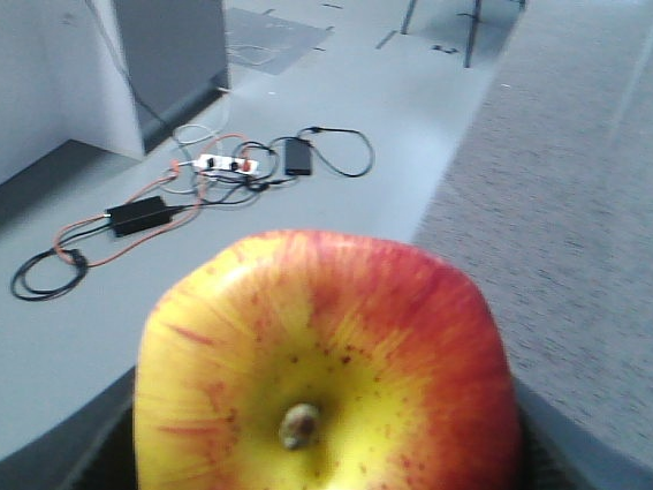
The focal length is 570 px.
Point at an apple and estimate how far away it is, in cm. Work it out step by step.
Position in the image: (324, 398)
Edges: (135, 392), (513, 392)
Span in the image = 513 − 135 = 378 px
Actual span ≈ 6.1 cm
Depth = focal length × actual span ÷ span in the image = 570 × 6.1 ÷ 378 = 9.2 cm
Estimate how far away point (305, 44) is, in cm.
286.3
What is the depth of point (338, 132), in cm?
226.0
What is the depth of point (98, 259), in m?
1.654
